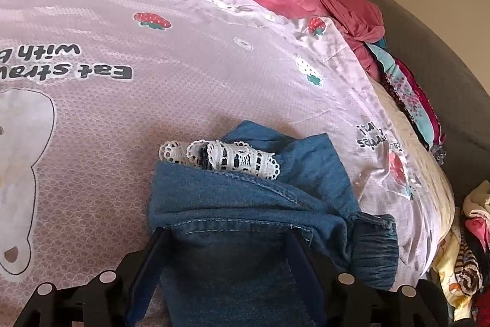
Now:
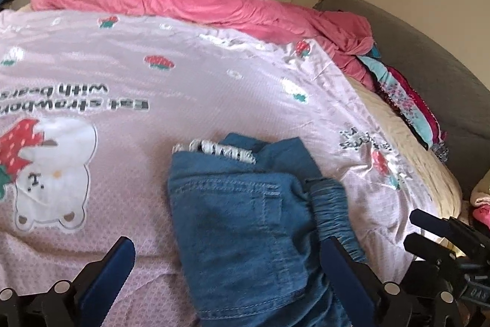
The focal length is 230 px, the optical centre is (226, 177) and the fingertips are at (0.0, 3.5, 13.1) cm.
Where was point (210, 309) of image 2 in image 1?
out of view
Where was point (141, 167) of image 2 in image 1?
[114, 171]
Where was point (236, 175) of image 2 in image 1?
[256, 212]
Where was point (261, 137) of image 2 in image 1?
[277, 128]
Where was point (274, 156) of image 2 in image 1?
[301, 159]
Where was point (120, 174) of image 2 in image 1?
[83, 182]
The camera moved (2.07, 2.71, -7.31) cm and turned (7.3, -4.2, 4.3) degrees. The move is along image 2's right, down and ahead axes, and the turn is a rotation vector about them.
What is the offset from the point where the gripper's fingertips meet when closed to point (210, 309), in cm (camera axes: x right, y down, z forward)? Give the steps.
Same point in image 1: out of view, so can't triangulate
Estimated depth: about 12.9 cm
Right of the camera: about -1.0 cm
Down from the camera: about 8.4 cm
Offset = (right, down, depth) - fingertips = (-1.0, 8.4, 12.9) - (0.0, 3.5, 13.1) = (-1.0, 4.9, -0.2) cm
If I closed now, would that point be between the fingertips? no
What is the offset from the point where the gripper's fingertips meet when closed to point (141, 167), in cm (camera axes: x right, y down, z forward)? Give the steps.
Same point in image 1: (114, 171)
Lens distortion: significant, but it mostly cancels in the depth
With the camera's turn undone = (114, 171) rotated by (-7.3, 4.2, -4.3) degrees = (134, 208)
Parallax in y = 208 - 167 = 41 px
Pixels from centre = 208 - 177 = 31 px
Depth = (focal length * move down - pixels from centre * move ahead) / parallax = (230 * 2.71 - 31 * (-7.31)) / 41 = (623.3 - (-226.61)) / 41 = 849.91 / 41 = 20.7 cm
Right of the camera: about -8.0 cm
Down from the camera: about -0.9 cm
Offset = (right, down, depth) - fingertips = (-8.0, -0.9, 20.7) - (0.0, 3.5, 13.1) = (-8.0, -4.4, 7.6) cm
If I closed now, would that point be between the fingertips? no
